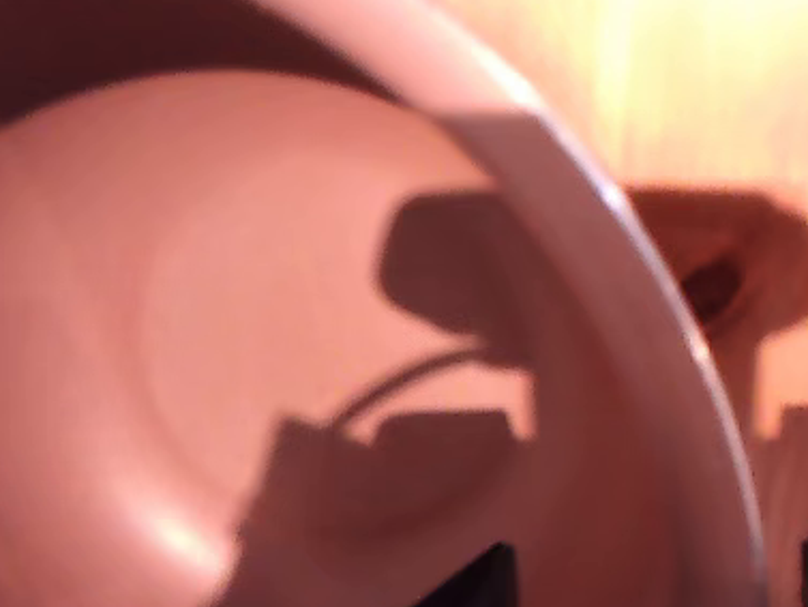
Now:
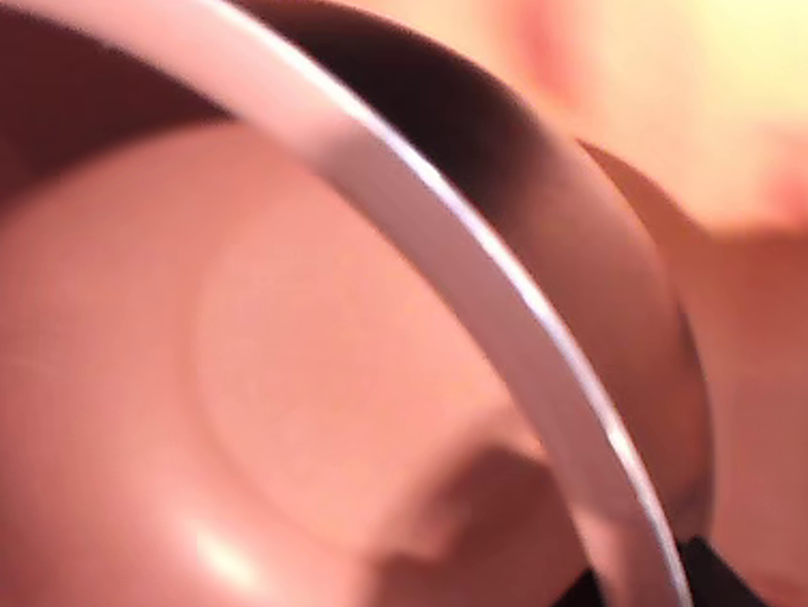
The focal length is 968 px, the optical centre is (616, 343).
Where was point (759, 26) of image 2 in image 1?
[671, 42]
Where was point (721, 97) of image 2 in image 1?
[612, 147]
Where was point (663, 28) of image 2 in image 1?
[523, 39]
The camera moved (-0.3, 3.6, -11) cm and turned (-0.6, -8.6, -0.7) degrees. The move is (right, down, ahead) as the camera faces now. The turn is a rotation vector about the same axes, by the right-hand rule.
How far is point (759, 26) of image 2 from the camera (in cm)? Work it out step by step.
Same point in image 1: (671, 42)
Lens distortion: small
Corrected for the turn = (671, 42) rotated by (0.6, 8.6, 0.7) degrees = (823, 26)
Disparity in x = 823 - 759 = 64 px
Pixels from centre = 823 - 616 = 207 px
Depth = (focal length · move right - pixels from centre · move ahead) / disparity = (968 · (-0.3) - 207 · (-11)) / 64 = (-290.4 - (-2277)) / 64 = 1986.6 / 64 = 31.0 cm
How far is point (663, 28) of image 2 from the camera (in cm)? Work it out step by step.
Same point in image 1: (523, 39)
Lens distortion: small
Corrected for the turn = (523, 39) rotated by (0.6, 8.6, 0.7) degrees = (672, 28)
Disparity in x = 672 - 663 = 9 px, too small to triangulate
Depth ≈ 31.1 cm
